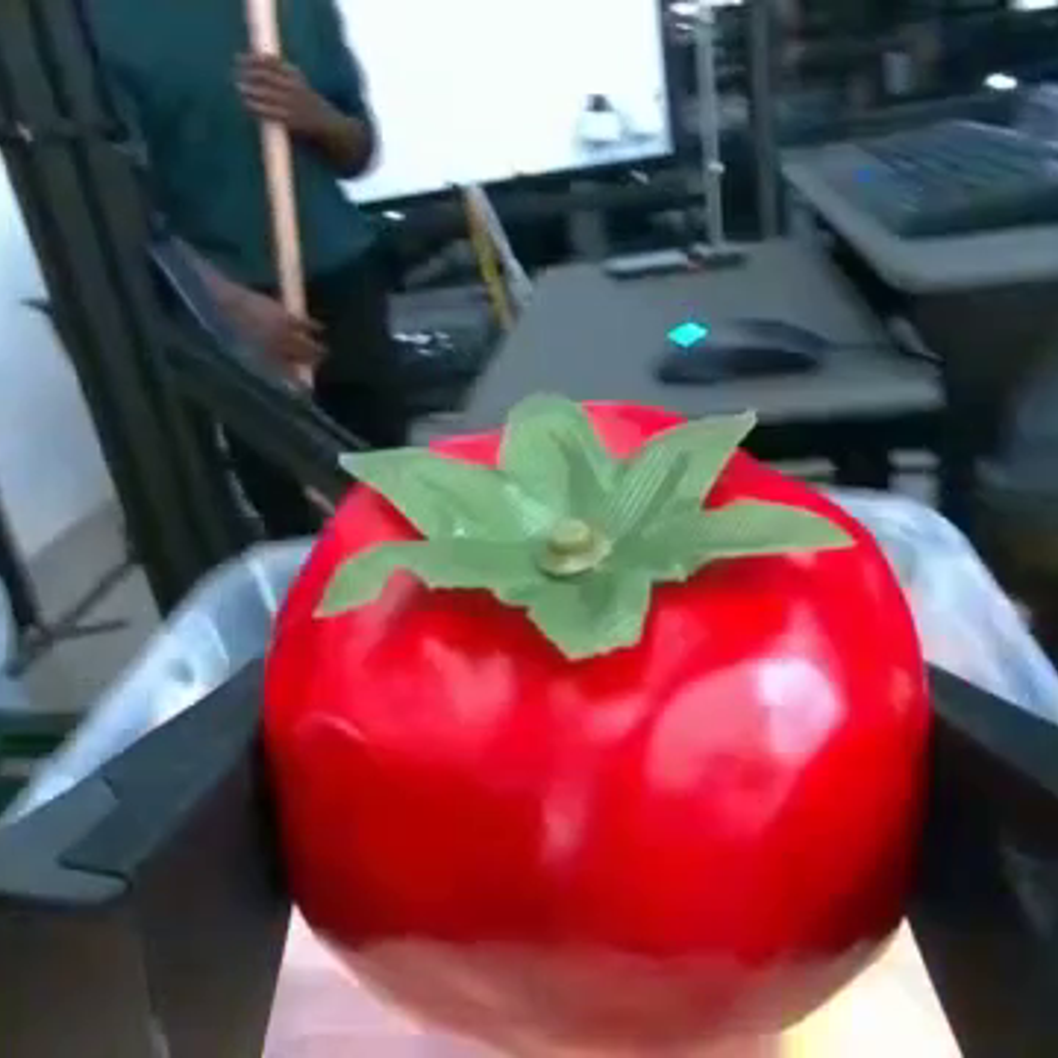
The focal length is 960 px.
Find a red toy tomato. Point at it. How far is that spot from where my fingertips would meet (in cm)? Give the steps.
Where the fingertips would meet: at (611, 695), depth ≈ 10.9 cm
Red toy tomato: at (589, 739), depth ≈ 7.6 cm
Ahead = object depth − fingertip depth = 7.6 − 10.9 = -3.3 cm
Right of the fingertips ≈ -0.5 cm
Down from the fingertips ≈ -0.2 cm
Total distance = √(ahead² + right² + down²) = √((-3.3)² + (-0.5)² + (-0.2)²) = 3.3 cm
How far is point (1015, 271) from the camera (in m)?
0.630
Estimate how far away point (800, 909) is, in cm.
8.0
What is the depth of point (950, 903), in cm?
8.7
